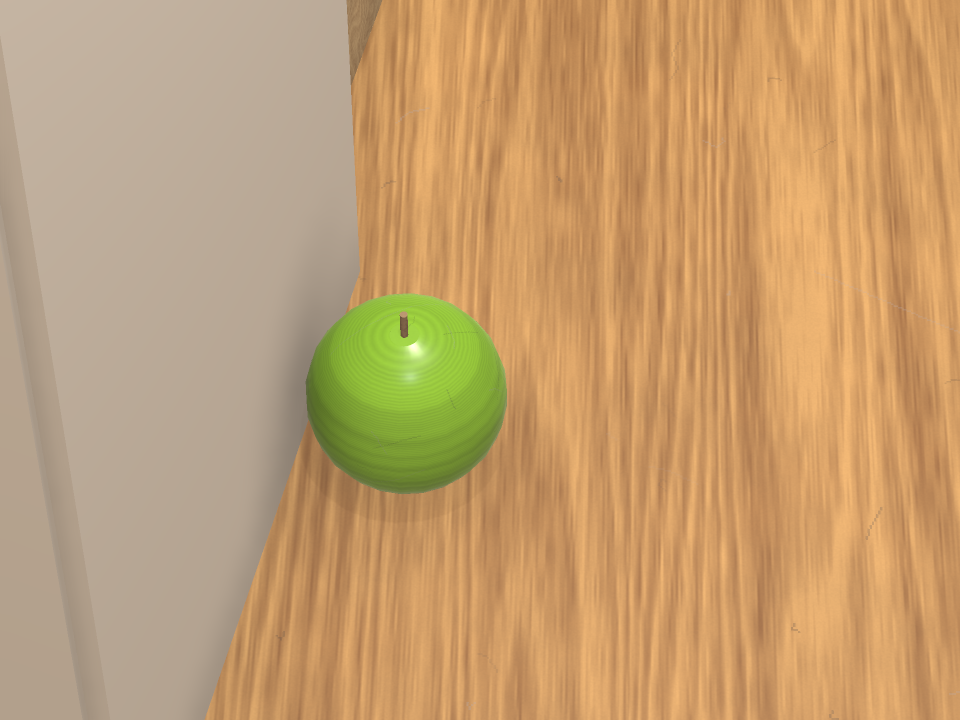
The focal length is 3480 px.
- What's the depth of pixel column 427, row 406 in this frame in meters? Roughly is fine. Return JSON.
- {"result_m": 1.10}
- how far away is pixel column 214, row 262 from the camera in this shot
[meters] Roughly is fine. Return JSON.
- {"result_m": 0.99}
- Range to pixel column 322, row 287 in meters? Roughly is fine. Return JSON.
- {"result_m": 1.14}
